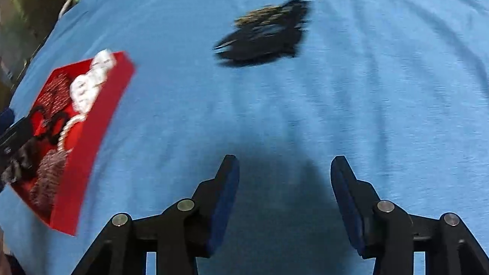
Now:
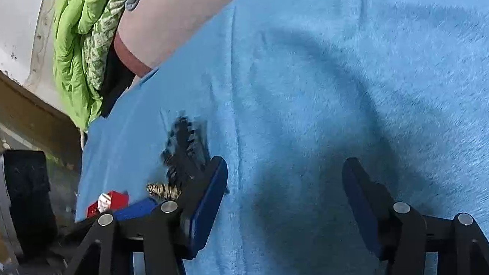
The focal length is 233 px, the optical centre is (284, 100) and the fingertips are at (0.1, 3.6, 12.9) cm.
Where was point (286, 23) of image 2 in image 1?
[415, 0]
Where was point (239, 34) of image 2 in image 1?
out of view
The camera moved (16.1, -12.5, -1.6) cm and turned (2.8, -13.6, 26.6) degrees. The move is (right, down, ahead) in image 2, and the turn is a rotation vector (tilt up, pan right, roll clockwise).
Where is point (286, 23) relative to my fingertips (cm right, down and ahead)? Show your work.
Match in image 1: (415, 0)
Lens distortion: too large to triangulate
Estimated depth ≈ 25.6 cm
Right of the camera ≈ 0.3 cm
Down from the camera ≈ -8.8 cm
Offset = (right, down, depth) − fingertips = (0.3, -8.8, 25.6) − (0.1, 3.6, 12.9) = (0.2, -12.4, 12.7) cm
Between the fingers? no
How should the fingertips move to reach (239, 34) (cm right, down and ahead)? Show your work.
Match in image 1: out of view, so can't triangulate
Estimated depth ≈ 31.7 cm
Right of the camera ≈ -6.4 cm
Down from the camera ≈ -9.2 cm
Offset = (right, down, depth) − fingertips = (-6.4, -9.2, 31.7) − (0.1, 3.6, 12.9) = (-6.5, -12.8, 18.8) cm
Between the fingers? no
